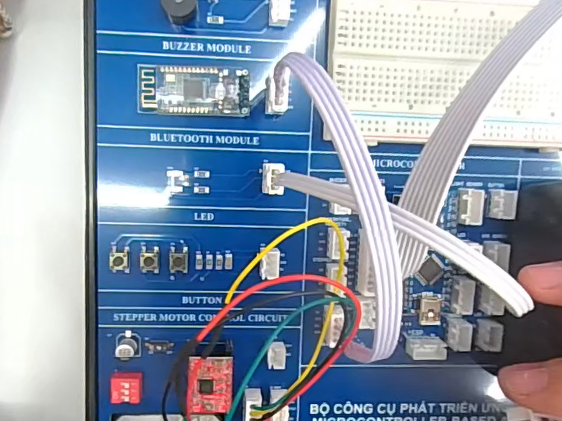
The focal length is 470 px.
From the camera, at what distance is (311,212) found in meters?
0.173

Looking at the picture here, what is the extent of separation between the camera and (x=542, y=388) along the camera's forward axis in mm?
133

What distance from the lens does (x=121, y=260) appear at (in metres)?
0.162

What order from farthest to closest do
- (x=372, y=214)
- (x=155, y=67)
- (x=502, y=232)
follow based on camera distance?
1. (x=502, y=232)
2. (x=155, y=67)
3. (x=372, y=214)

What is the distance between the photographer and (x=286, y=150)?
0.556 ft

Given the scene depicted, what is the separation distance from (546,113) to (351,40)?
7.4cm

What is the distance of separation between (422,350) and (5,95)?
0.194 m

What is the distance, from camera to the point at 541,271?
14.6cm

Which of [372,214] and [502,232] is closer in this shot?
[372,214]

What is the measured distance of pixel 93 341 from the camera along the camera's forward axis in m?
0.166

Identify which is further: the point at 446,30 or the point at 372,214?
the point at 446,30

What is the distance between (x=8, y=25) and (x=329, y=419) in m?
0.200

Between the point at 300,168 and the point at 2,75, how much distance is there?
127 mm

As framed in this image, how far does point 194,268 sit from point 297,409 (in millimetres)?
68

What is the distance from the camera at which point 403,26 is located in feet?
0.532

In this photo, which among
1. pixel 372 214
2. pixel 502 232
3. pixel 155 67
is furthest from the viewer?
pixel 502 232

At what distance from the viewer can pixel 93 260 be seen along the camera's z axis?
0.535 feet

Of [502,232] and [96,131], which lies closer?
[96,131]

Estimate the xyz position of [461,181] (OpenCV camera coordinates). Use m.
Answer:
(0.066, -0.011, 0.179)

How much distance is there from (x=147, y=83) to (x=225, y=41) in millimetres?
30

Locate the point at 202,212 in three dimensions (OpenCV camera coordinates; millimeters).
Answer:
(-28, 1, 168)

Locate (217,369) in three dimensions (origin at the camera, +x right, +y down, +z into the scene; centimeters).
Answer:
(-2.2, 5.5, 16.0)

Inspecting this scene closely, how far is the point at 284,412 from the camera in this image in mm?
174
